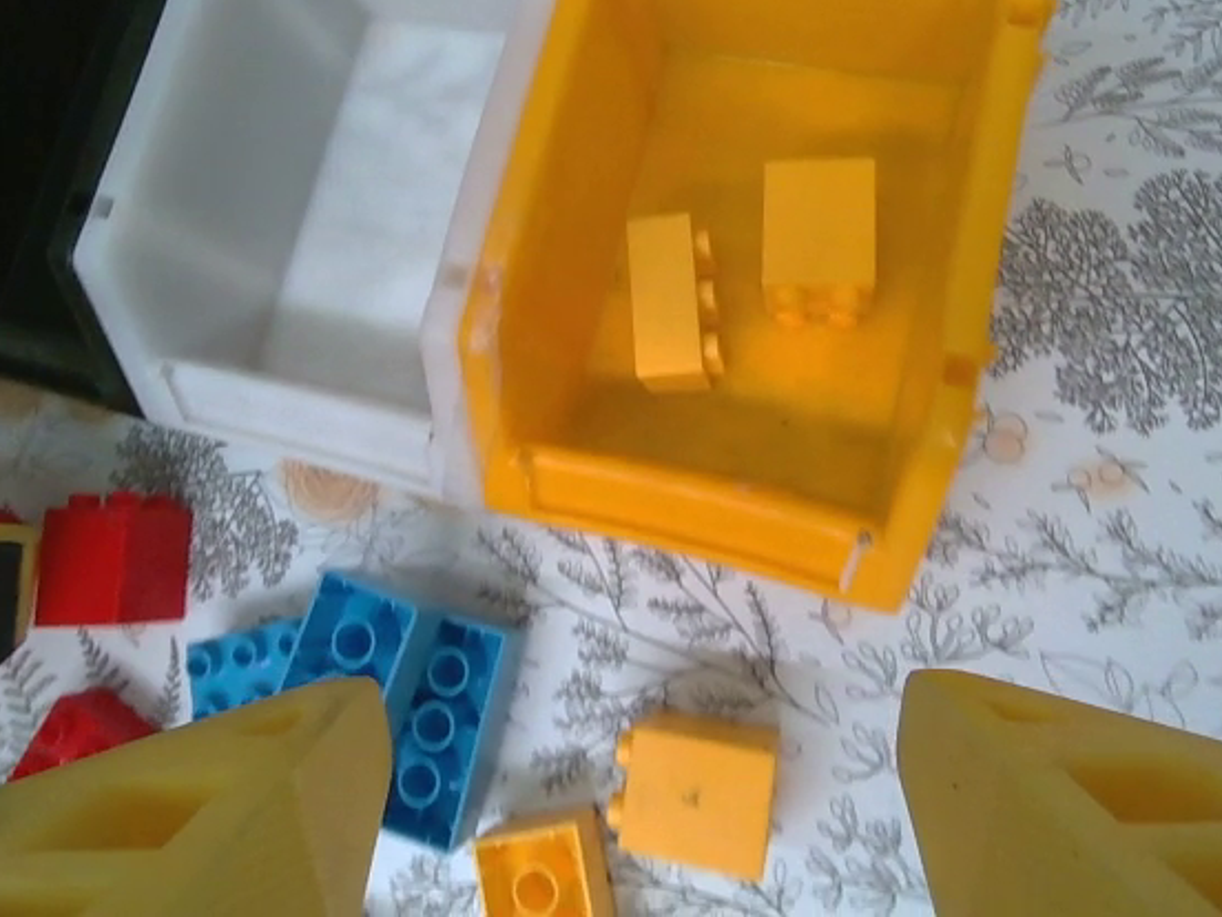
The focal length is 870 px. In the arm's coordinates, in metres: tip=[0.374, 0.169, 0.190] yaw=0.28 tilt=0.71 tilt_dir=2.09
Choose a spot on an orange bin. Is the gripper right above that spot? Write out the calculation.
Orange bin: at (981, 253)
Where the gripper would land: (758, 643)
Gap right in the picture ≈ 0.060 m
Gap up in the picture ≈ 0.086 m
Picture right, in the arm's axes = (cos(yaw), sin(yaw)) = (cos(0.28), sin(0.28)) = (0.961, 0.276)
Picture up, in the arm's axes = (-sin(yaw), cos(yaw)) = (-0.276, 0.961)
Move = gap right * picture right + gap up * picture up = 0.060 * (0.961, 0.276) + 0.086 * (-0.276, 0.961) = (0.034, 0.099) m
New position = tip + move = (0.374, 0.169) + (0.034, 0.099) = (0.408, 0.268) m
Distance to move = sqrt(0.034^2 + 0.099^2) = 0.105 m
Lined up (within 0.02 m)? 0.105 >= 0.02, so no
